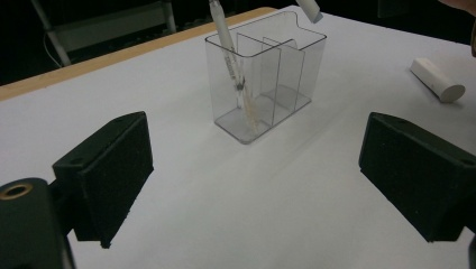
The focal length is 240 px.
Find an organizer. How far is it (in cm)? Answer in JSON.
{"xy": [278, 52], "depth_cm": 22.0}
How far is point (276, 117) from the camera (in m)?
0.281
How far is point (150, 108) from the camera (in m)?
0.324
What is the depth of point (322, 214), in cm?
20.4
